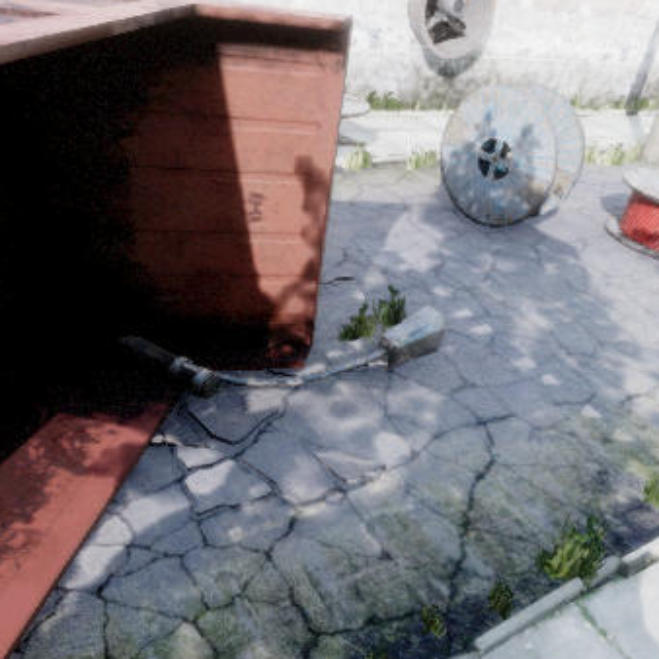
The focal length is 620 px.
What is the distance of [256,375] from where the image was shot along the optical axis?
6.24m

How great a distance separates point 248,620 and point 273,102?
3935mm

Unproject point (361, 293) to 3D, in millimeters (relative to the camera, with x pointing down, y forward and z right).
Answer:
(-419, 7853, 406)

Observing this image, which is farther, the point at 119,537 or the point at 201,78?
the point at 201,78

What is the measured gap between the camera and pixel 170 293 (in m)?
5.91

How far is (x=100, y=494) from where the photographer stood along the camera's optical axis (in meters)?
4.55

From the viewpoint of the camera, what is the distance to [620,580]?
4571 millimetres

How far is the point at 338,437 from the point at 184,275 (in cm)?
205

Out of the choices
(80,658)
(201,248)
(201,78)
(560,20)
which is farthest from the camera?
(560,20)

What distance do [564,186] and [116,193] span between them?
24.3 feet

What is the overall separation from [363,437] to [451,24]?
1384cm

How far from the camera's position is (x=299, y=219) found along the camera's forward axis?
5.81 metres

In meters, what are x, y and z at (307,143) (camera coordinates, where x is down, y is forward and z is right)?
(-1.55, 5.46, -0.19)

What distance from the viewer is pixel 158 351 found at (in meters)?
5.90

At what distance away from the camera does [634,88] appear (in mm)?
20575

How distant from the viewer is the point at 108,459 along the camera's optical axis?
4.86 metres

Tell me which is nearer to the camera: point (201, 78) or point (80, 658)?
point (80, 658)

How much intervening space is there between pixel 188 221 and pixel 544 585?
13.6ft

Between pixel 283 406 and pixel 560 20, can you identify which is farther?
pixel 560 20

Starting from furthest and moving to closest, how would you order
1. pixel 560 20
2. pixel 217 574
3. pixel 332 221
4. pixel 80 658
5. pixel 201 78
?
pixel 560 20 → pixel 332 221 → pixel 201 78 → pixel 217 574 → pixel 80 658

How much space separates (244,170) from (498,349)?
11.7 feet

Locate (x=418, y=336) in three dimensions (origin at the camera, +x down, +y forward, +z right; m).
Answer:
(0.10, 6.58, 0.94)

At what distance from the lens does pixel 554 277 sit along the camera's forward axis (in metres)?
9.09
